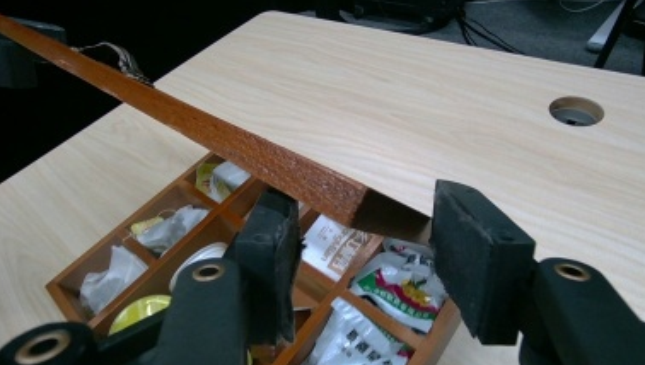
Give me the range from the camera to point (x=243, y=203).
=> around 12.6 in
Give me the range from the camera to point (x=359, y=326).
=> around 8.8 in
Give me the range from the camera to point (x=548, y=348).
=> around 2.5 in
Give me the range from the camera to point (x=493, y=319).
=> around 2.8 in
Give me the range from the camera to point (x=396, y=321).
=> around 8.6 in
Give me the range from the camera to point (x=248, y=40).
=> around 24.6 in
